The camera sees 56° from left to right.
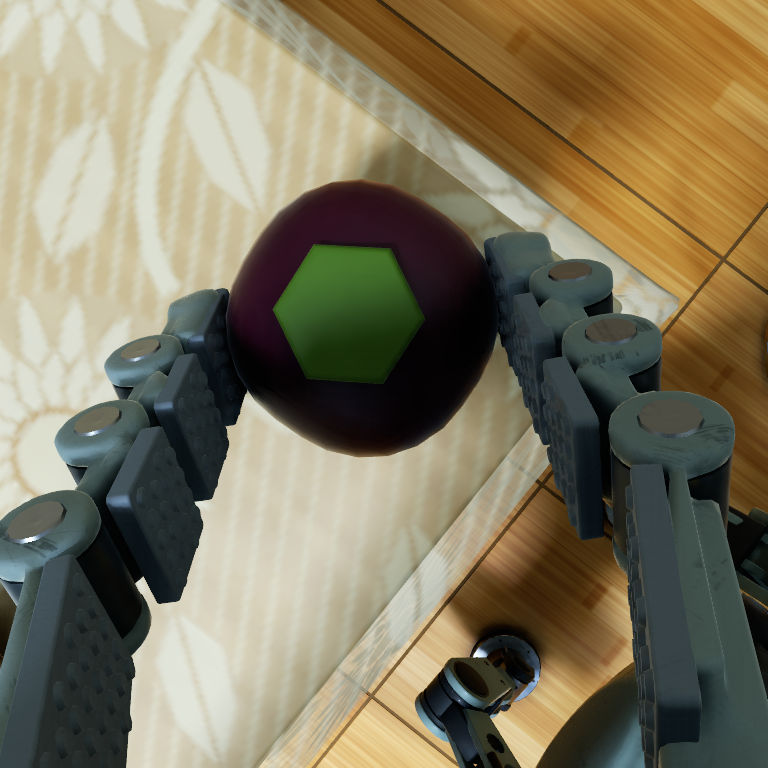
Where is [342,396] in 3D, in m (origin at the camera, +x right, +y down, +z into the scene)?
(-0.008, 0.002, 0.139)

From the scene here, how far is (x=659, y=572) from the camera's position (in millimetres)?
72

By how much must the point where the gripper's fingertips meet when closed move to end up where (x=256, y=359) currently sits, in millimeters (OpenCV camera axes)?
(-21, 3, -6)

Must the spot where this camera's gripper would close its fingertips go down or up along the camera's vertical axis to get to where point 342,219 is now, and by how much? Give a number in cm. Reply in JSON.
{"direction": "up", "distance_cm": 2.3}

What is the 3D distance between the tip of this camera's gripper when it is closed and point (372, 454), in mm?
24

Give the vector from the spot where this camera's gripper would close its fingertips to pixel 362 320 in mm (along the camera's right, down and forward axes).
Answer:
(0, -4, -17)

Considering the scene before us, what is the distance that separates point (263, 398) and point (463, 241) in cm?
5.2

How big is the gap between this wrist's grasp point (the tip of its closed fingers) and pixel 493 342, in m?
0.027

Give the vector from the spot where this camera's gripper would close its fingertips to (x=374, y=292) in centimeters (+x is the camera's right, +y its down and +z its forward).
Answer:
(0.3, -0.9, -1.7)

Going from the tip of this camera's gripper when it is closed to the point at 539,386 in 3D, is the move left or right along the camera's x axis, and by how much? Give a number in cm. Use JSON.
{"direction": "right", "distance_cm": 3.0}

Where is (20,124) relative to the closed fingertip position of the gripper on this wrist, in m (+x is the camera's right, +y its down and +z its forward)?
(-0.110, -0.073, 0.077)

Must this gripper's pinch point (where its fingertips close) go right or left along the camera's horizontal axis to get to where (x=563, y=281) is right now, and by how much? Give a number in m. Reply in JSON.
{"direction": "right", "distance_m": 0.036}

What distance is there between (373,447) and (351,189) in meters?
0.053

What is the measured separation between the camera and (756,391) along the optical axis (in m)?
0.924

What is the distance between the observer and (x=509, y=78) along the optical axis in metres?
0.933

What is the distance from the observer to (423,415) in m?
0.144

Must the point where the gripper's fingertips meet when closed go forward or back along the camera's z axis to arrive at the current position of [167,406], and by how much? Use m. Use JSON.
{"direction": "back", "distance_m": 0.028}

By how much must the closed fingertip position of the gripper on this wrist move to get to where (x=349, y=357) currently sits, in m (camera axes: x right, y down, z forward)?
(-0.002, 0.003, -0.016)

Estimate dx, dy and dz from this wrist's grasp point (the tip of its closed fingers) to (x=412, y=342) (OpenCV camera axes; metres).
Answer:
(0.010, 0.000, -0.013)

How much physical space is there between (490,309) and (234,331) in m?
0.052
